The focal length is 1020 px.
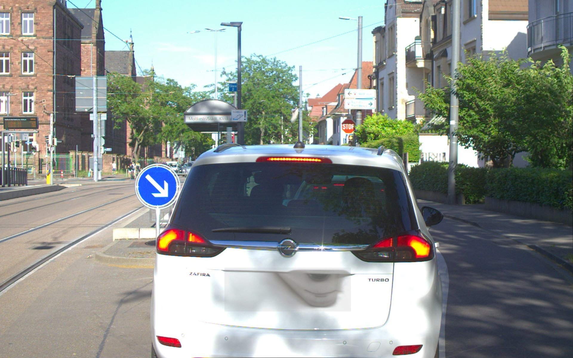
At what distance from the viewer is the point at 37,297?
11.5m

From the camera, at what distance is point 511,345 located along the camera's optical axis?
8956 mm

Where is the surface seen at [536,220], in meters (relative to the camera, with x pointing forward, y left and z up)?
(25.51, -6.29, -1.11)

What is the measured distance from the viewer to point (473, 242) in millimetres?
20109

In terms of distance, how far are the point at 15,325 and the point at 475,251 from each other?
1034cm

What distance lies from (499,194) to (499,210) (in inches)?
31.2

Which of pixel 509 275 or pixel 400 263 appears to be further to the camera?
pixel 509 275

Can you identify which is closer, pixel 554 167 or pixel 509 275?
pixel 509 275

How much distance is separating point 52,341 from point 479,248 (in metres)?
11.5

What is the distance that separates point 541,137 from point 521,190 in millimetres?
1708

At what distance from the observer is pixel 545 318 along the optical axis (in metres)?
10.6

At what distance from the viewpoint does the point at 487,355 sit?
27.4 ft

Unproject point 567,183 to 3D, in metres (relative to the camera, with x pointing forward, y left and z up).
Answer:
(24.22, -6.70, -0.20)

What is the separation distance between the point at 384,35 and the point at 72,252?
2398 inches

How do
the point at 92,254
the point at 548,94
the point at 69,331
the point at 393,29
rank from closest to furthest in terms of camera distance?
the point at 69,331 → the point at 92,254 → the point at 548,94 → the point at 393,29

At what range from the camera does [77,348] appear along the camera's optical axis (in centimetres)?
836

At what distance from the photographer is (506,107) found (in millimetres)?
30217

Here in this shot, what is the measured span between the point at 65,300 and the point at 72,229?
11.3 metres

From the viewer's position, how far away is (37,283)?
41.6ft

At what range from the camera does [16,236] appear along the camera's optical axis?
20459mm

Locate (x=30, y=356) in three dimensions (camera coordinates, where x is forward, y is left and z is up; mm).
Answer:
(7932, 1970, -1398)

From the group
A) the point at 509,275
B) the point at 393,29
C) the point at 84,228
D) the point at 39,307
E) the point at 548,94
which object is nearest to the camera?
the point at 39,307

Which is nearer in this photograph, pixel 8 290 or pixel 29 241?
pixel 8 290
